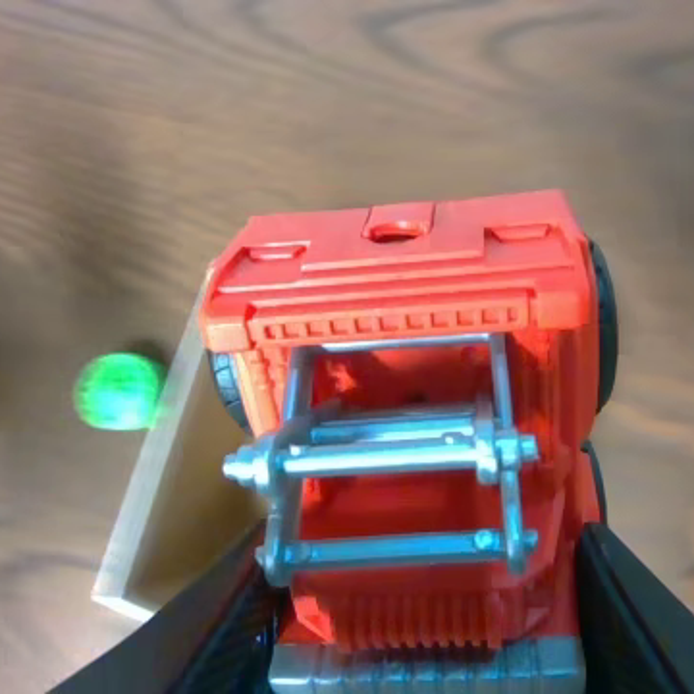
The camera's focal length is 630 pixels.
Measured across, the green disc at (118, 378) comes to 6 cm.
